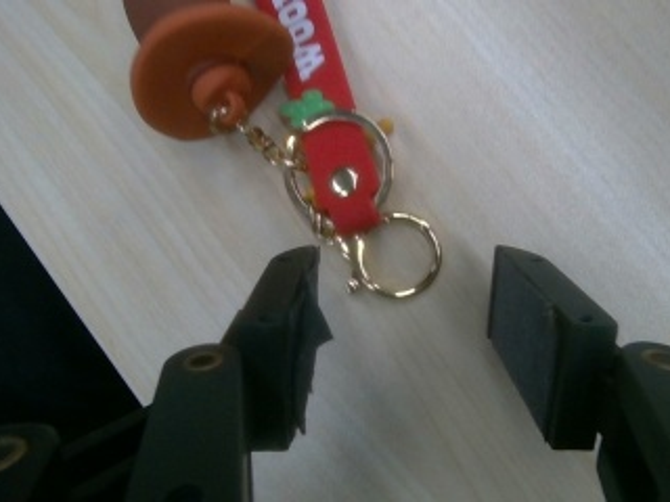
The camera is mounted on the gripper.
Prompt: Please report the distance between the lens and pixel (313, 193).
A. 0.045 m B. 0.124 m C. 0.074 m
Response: B

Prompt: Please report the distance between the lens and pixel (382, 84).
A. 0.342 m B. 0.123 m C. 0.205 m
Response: B

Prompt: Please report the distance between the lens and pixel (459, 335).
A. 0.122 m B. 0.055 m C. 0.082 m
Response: A

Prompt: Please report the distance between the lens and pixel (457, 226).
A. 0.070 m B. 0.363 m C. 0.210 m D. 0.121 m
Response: D

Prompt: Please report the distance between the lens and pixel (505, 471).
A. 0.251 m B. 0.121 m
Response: B

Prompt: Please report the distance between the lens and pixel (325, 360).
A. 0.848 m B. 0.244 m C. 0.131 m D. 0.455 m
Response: C

